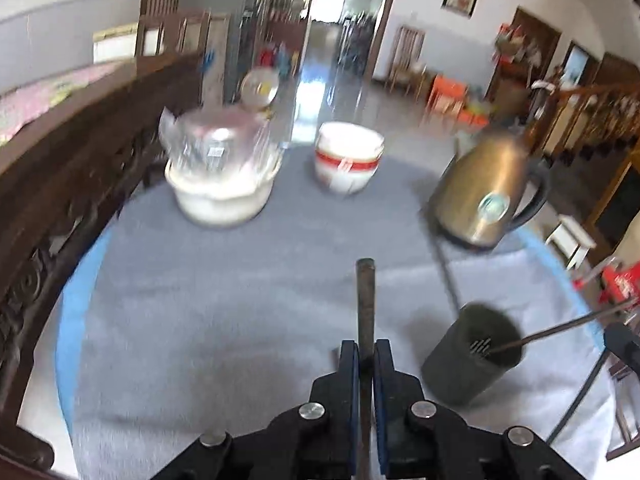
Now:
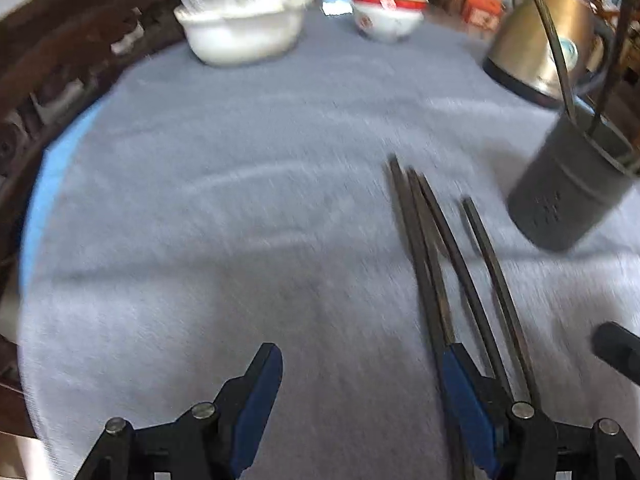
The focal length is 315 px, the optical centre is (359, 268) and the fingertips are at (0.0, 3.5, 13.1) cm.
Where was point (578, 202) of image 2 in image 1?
[474, 376]
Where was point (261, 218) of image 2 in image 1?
[248, 393]
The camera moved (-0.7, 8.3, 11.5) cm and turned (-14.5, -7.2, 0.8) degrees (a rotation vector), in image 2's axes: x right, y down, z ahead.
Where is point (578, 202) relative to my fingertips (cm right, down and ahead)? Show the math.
Match in image 1: (474, 376)
Lens distortion: too large to triangulate
Depth ~ 18.5 cm
Right of the camera ~ 16.0 cm
Down from the camera ~ -4.8 cm
From the fingertips = (right, down, depth) - fingertips = (16.0, -4.8, 18.5) - (0.0, 3.5, 13.1) = (16.0, -8.3, 5.4) cm
Would closing now pinch that exact spot? no
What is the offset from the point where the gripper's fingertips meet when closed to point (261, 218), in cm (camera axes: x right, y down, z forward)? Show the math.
Match in image 1: (248, 393)
Lens distortion: too large to triangulate
Depth ~ 19.8 cm
Right of the camera ~ -6.4 cm
Down from the camera ~ -3.3 cm
From the fingertips = (right, down, depth) - fingertips = (-6.4, -3.3, 19.8) - (0.0, 3.5, 13.1) = (-6.4, -6.8, 6.7) cm
Would closing now pinch that exact spot? no
